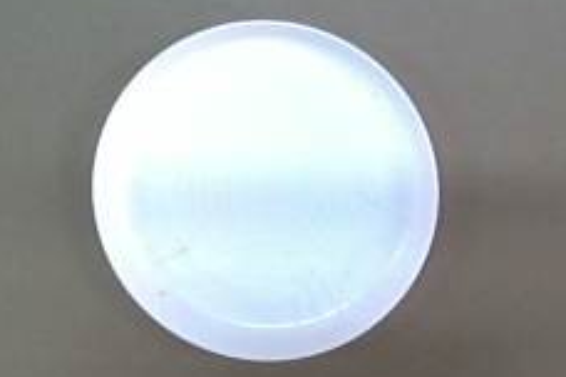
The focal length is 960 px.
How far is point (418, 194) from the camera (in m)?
0.516
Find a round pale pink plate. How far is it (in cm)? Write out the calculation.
Position in the image: (269, 189)
Edge pixels: (93, 190), (438, 190)
Size in the image = 438 - 93 = 345 px
Physical size ≈ 18.4 cm
Depth = focal length × physical size / size in the image = 960 × 18.4 / 345 = 51.2 cm
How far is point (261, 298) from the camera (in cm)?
53.7
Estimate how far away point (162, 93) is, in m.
0.507
